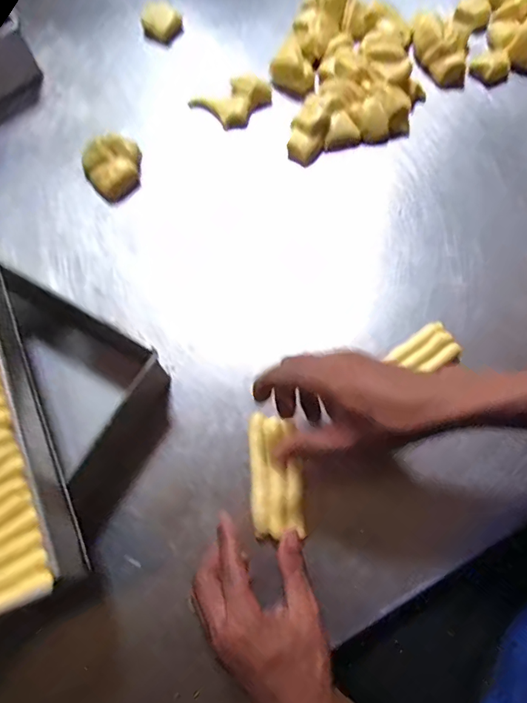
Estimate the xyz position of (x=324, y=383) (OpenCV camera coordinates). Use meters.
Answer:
(0.046, 0.026, 0.322)

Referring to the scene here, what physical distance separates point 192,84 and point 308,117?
16.6 cm

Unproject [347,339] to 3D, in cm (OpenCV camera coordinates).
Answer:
(9.1, -0.8, 47.8)

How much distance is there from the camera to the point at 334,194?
54.5 centimetres

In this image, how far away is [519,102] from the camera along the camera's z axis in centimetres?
57.8

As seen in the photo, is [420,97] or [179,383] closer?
[179,383]

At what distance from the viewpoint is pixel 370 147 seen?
56.6cm

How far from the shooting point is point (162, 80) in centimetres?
64.2

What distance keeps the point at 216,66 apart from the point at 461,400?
54.2cm

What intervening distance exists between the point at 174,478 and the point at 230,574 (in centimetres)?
11.7

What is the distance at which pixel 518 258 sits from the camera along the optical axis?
1.601 ft

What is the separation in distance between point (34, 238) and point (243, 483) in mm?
361

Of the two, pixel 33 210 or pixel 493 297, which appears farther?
pixel 33 210

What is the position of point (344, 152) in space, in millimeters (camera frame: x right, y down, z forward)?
(99, -228, 566)

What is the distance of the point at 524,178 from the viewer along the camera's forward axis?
53.3cm

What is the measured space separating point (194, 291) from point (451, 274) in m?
0.275

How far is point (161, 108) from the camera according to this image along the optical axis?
61.9 centimetres

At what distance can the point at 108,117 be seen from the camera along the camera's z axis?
2.051ft

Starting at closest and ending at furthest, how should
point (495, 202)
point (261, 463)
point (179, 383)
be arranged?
point (261, 463), point (179, 383), point (495, 202)

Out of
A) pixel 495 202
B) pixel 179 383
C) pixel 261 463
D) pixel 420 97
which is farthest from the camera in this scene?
pixel 420 97

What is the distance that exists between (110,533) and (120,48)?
2.015ft

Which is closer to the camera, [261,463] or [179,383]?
[261,463]

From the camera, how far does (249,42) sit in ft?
2.147
